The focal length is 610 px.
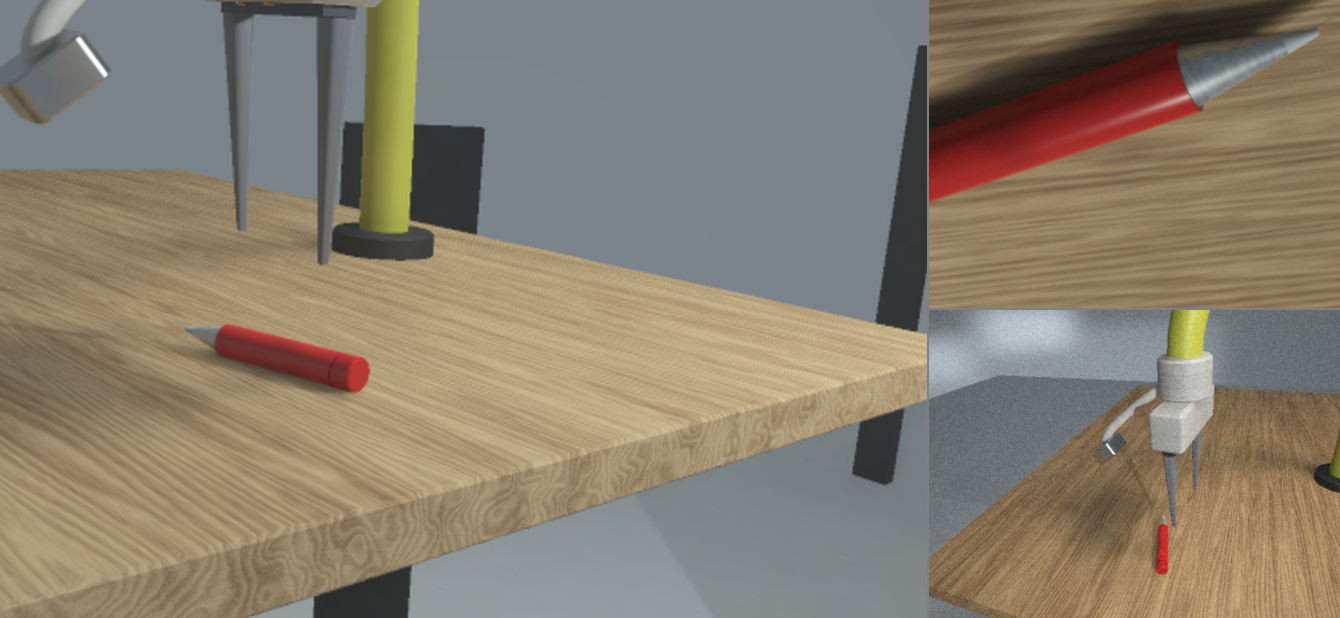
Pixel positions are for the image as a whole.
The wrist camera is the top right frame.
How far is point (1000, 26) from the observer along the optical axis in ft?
0.49

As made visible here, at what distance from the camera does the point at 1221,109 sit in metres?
0.16

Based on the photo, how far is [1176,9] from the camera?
14.4 centimetres

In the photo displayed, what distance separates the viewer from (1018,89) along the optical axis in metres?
0.16

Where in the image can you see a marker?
(1064, 119)

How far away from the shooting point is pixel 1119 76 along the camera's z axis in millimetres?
143

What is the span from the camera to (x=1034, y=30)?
0.15 metres
